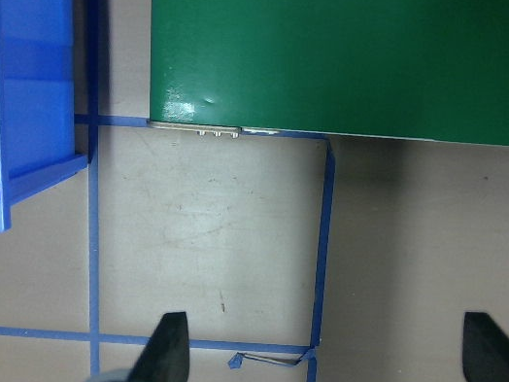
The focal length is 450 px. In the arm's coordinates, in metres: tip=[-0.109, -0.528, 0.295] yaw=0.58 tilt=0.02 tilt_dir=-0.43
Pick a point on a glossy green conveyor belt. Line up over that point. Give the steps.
Glossy green conveyor belt: at (278, 35)
Going straight down, the gripper lands at: (305, 175)
Offset right in the image ~ -0.022 m
Offset up in the image ~ 0.130 m
Image right, in the arm's axes = (cos(yaw), sin(yaw)) = (cos(0.58), sin(0.58)) = (0.836, 0.548)
Image up, in the arm's axes = (-sin(yaw), cos(yaw)) = (-0.548, 0.836)
Move = offset right * image right + offset up * image up = -0.022 * (0.836, 0.548) + 0.130 * (-0.548, 0.836) = (-0.090, 0.097) m
Target = tip + move = (-0.109, -0.528) + (-0.090, 0.097) = (-0.199, -0.431) m
Distance to move = sqrt((-0.090)**2 + 0.097**2) = 0.132 m
Already lined up (within 0.02 m)? 0.132 >= 0.02, so no
